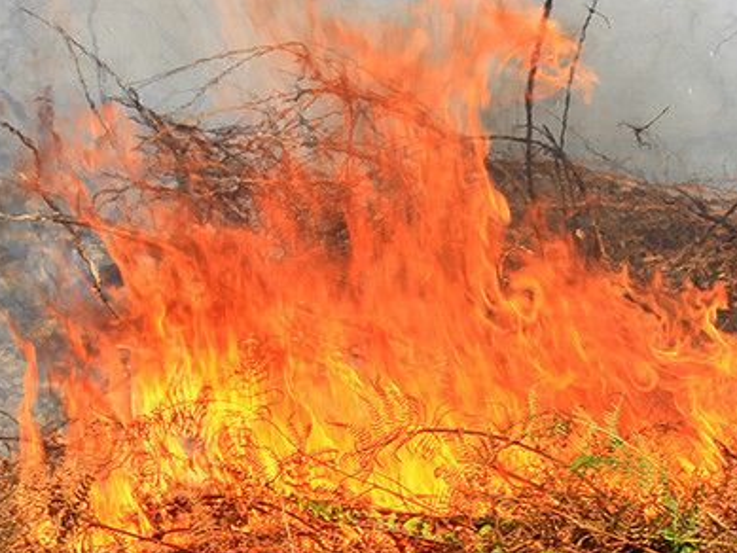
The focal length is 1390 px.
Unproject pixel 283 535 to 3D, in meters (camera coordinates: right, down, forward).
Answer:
(-0.20, 0.61, 3.40)

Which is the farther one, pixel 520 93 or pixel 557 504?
pixel 520 93

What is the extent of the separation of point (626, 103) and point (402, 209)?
4.58 m

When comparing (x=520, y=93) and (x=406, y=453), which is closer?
(x=406, y=453)

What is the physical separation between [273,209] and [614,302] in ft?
5.84

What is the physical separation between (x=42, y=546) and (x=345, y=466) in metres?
0.92

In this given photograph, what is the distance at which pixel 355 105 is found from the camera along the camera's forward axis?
5.65 meters

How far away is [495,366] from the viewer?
4498mm

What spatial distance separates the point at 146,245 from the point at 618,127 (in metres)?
4.92

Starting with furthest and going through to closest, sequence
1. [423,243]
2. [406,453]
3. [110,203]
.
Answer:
1. [110,203]
2. [423,243]
3. [406,453]

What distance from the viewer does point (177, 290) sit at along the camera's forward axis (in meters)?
4.51

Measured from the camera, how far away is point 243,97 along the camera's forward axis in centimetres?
727

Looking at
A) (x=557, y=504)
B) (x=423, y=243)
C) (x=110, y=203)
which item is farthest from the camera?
(x=110, y=203)

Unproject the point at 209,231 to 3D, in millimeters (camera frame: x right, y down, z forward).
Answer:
(-551, -158, 4984)

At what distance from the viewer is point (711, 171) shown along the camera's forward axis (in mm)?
8955

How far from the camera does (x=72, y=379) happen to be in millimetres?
4227

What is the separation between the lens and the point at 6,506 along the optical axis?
3.47m

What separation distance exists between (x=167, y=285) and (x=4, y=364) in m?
3.66

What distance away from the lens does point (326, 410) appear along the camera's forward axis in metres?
4.26

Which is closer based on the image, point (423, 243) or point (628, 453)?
point (628, 453)

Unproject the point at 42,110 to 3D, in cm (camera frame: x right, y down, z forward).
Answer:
(-165, -85, 735)

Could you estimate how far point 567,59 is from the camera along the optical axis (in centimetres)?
687

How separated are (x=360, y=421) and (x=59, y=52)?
16.8 feet
